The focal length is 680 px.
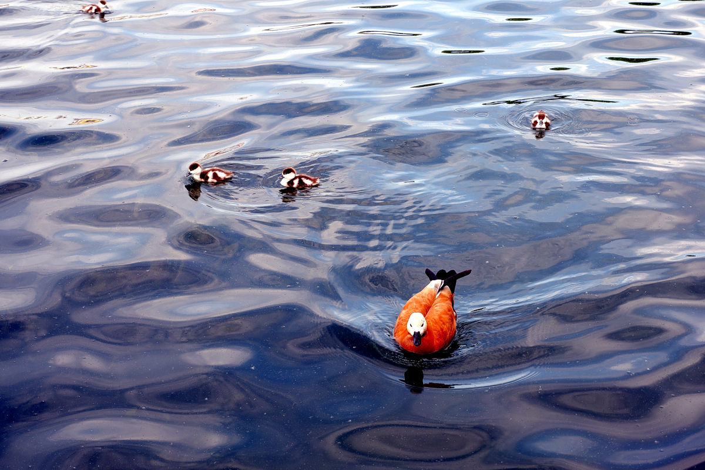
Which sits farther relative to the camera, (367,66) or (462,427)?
(367,66)

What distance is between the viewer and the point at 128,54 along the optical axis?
1691cm

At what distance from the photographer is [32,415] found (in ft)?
21.7

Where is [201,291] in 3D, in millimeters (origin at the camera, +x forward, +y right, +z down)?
(8406, -1875, 705)

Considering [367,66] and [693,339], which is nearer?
[693,339]

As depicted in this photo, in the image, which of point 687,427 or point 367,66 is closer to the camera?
point 687,427

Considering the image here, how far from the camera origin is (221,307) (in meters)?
8.11

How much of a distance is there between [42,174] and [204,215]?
3306 mm

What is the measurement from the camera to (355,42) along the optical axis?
58.1 feet

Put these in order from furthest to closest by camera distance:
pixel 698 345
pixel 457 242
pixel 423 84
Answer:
1. pixel 423 84
2. pixel 457 242
3. pixel 698 345

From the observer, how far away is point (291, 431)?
6395mm

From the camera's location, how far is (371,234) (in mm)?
9453

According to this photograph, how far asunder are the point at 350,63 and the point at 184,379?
11164 millimetres

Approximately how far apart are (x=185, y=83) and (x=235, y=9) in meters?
6.31

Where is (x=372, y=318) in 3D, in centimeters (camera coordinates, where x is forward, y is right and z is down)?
(791, 23, 98)

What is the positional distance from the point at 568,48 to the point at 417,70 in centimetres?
400

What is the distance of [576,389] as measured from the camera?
677cm

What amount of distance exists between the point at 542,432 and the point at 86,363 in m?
4.76

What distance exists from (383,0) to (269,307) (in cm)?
1526

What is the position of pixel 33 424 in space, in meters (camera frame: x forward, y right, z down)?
(6.51, -3.08, 1.83)

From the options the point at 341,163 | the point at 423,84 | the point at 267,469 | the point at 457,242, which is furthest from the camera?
the point at 423,84

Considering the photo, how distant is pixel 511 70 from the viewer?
15406mm

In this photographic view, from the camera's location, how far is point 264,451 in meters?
6.20
